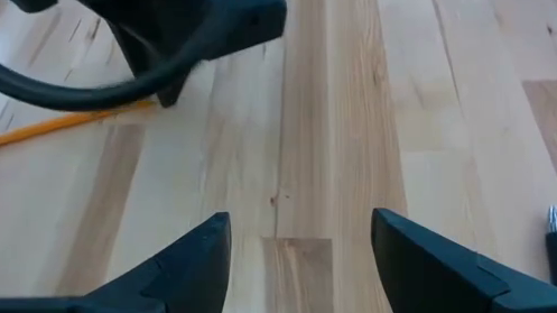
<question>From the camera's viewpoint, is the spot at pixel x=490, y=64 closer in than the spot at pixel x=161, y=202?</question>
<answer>no</answer>
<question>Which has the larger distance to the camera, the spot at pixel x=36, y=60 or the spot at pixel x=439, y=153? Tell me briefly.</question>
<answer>The spot at pixel x=36, y=60 sits farther back.</answer>
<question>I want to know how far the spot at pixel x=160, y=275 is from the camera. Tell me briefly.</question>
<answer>That's 6.6 cm.</answer>
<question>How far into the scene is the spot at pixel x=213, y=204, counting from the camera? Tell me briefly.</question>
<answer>It's about 22.4 cm away.</answer>
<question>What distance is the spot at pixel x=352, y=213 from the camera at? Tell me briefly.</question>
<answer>Close to 21.3 cm.</answer>
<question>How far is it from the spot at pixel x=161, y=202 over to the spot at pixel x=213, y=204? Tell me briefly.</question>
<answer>That's roughly 3.4 cm.</answer>
